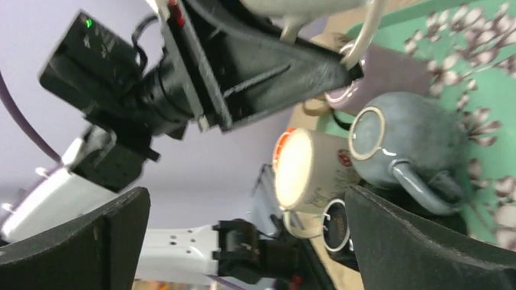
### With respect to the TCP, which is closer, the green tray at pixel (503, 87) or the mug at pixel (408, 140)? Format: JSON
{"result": "mug"}

